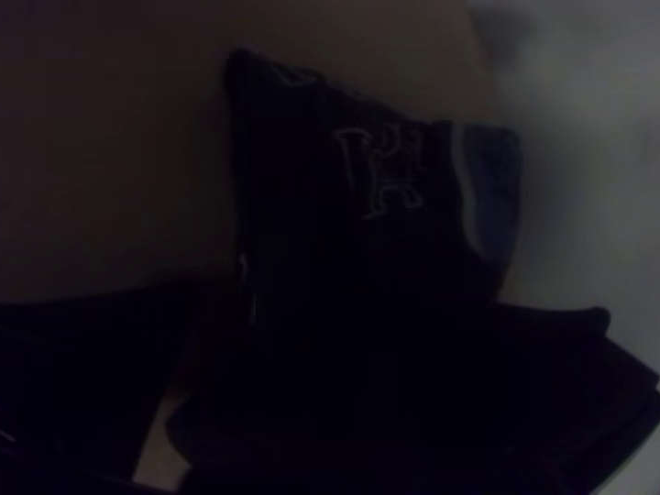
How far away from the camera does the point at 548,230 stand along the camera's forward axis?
1.583 feet

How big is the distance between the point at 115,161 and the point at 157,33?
0.061m

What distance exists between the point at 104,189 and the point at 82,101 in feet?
0.117

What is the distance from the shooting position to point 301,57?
15.0cm

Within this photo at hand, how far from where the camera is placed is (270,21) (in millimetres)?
135

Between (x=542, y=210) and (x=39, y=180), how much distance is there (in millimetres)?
651

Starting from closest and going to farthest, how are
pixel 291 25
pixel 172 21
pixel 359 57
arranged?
pixel 172 21 → pixel 291 25 → pixel 359 57

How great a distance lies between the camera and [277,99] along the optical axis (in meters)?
0.091

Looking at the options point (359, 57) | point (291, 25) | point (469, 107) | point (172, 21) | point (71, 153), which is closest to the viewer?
point (71, 153)

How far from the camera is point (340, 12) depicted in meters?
0.175

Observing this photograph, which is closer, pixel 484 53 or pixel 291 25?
pixel 291 25

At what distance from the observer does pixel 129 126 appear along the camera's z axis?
3.66 inches

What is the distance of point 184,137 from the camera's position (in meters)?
0.109

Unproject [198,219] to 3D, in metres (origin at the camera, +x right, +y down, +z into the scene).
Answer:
(-0.051, -0.010, 0.114)

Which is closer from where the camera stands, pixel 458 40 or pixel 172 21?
pixel 172 21

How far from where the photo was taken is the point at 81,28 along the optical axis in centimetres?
7.2

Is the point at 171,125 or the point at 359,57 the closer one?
the point at 171,125

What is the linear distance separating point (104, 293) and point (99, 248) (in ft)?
0.053

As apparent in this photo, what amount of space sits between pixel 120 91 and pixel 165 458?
0.502 ft

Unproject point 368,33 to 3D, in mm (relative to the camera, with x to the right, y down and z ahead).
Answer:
(34, -157, 194)

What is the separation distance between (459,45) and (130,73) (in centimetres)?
41.5

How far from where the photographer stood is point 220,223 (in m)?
0.102

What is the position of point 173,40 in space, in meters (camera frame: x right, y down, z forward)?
(-0.065, -0.088, 0.101)
